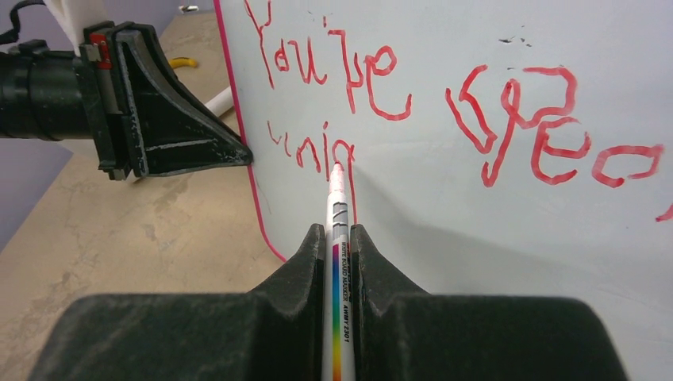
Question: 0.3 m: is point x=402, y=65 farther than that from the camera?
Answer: No

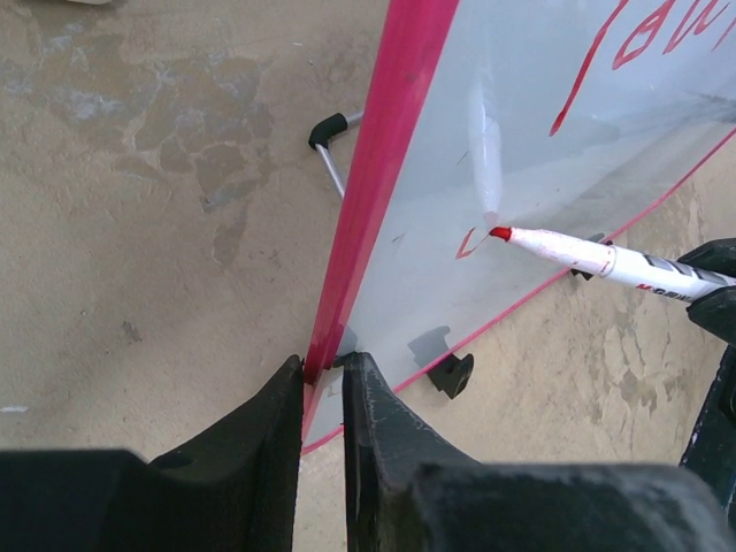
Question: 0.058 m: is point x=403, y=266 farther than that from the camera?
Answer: Yes

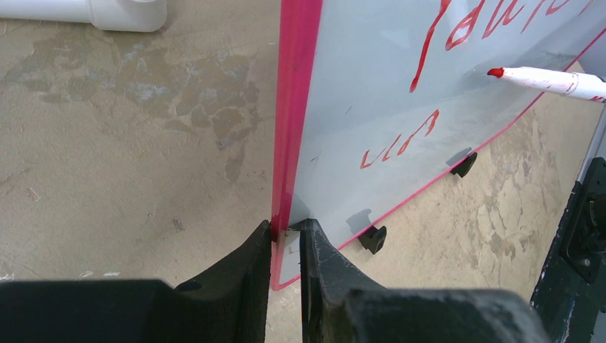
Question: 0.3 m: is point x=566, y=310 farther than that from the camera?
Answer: Yes

